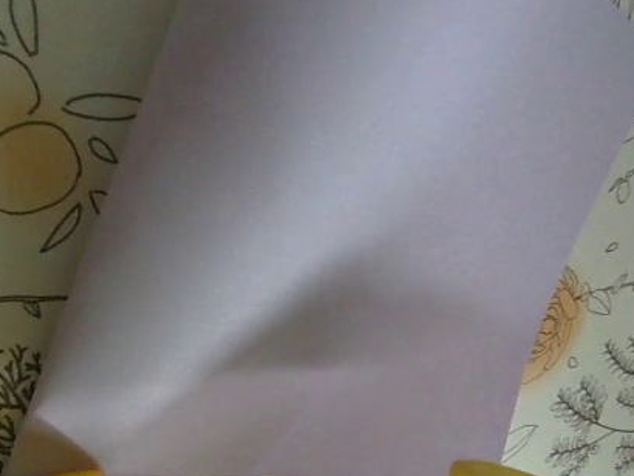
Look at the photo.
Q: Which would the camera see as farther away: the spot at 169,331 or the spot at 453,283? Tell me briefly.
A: The spot at 453,283.
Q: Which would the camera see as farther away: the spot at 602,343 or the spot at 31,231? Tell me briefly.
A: The spot at 602,343.
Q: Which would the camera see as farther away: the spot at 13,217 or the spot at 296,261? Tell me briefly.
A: The spot at 296,261.
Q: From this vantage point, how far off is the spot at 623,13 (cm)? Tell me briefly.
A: Close to 12.8 centimetres.
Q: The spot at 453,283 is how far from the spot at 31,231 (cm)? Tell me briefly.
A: I'd say 7.8 centimetres.
